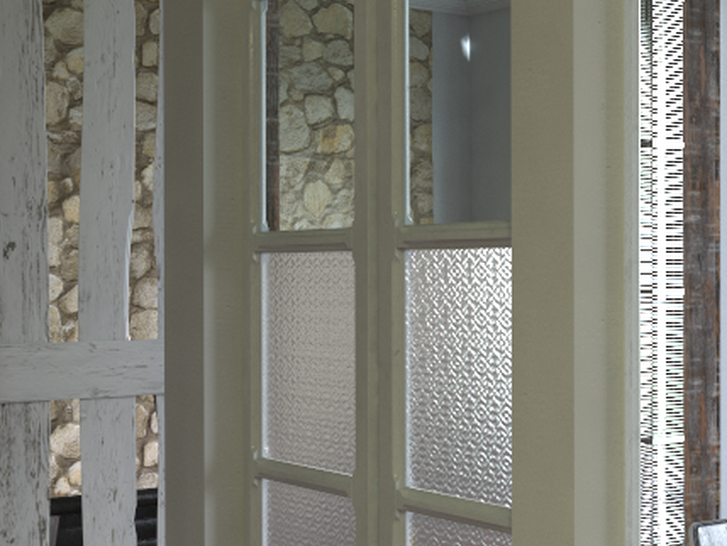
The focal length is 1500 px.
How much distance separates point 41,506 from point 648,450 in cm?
162

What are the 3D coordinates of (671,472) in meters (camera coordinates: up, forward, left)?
(-0.54, 3.98, -0.83)

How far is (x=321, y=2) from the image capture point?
107 inches

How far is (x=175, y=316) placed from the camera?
302 centimetres

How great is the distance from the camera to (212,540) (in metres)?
2.92

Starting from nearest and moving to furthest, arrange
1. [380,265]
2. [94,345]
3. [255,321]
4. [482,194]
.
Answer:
[482,194] < [380,265] < [255,321] < [94,345]

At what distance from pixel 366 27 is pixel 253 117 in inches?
17.3

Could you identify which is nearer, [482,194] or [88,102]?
[482,194]

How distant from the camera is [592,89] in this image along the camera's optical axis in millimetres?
1980

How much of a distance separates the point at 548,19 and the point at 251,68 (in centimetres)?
102

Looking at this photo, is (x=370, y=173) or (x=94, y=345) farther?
(x=94, y=345)

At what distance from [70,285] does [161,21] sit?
307 cm

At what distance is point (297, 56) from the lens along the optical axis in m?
2.79

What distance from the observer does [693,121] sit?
4.03 metres

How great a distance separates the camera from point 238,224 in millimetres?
2944

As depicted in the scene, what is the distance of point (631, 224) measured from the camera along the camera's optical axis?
2006 mm

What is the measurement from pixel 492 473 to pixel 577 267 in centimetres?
45

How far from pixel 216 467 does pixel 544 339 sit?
108 centimetres

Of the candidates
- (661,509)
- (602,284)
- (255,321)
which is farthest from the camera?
(661,509)

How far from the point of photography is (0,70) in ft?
10.3

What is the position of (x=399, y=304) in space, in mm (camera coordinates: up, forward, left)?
(-52, 2493, -60)

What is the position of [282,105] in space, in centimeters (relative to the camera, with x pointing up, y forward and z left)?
(31, 284, 15)

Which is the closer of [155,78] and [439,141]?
[439,141]
